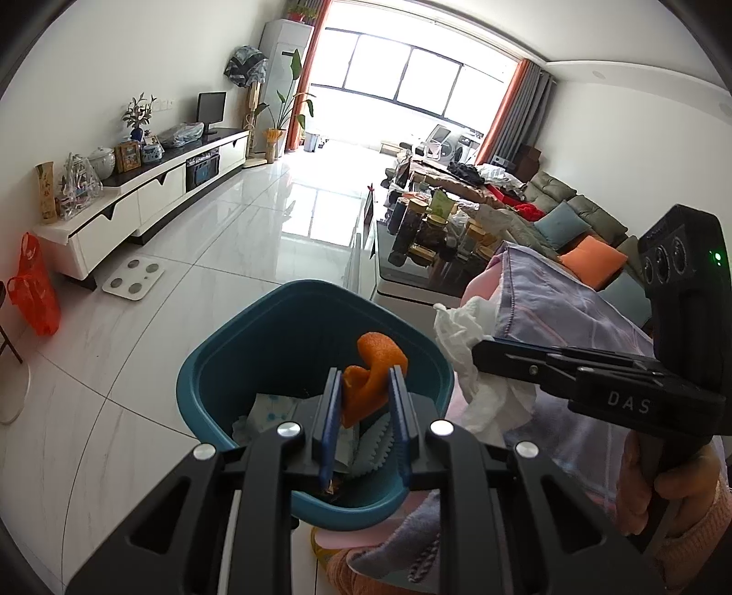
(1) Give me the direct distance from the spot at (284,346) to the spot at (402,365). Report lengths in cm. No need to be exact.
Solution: Approx. 19 centimeters
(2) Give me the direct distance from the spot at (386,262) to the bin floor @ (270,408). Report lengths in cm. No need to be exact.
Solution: Approx. 69 centimeters
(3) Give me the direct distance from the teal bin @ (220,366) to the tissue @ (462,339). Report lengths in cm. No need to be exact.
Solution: Approx. 20 centimeters
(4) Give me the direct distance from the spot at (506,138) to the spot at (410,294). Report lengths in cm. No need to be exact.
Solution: Approx. 337 centimeters
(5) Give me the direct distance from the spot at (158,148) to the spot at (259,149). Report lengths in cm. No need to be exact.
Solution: Approx. 169 centimeters
